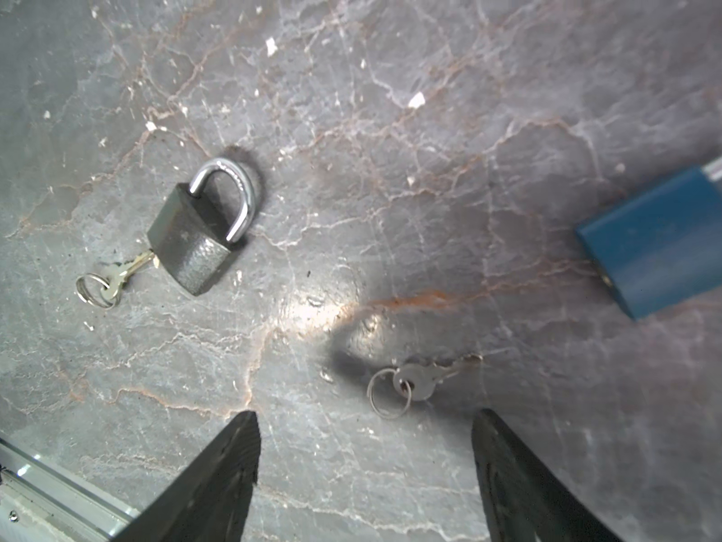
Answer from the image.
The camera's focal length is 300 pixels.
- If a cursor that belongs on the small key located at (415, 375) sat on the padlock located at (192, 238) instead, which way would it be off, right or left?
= left
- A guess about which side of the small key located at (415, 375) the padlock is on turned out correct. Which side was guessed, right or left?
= left
